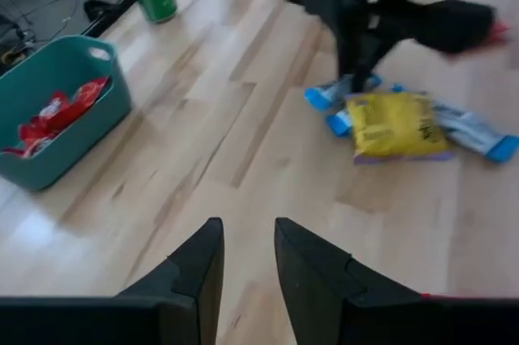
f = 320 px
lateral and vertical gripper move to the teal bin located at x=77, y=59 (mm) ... left 217 / up 57
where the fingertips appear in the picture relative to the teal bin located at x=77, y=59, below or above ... below
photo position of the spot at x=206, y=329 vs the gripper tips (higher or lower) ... lower
